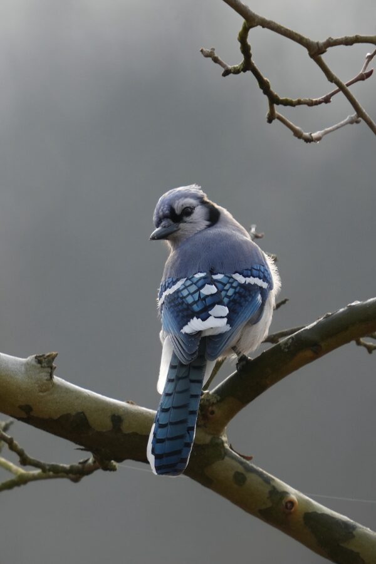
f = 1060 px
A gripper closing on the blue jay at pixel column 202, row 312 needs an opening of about 9.6 cm.
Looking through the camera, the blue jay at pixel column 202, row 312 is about 88.4 cm away.
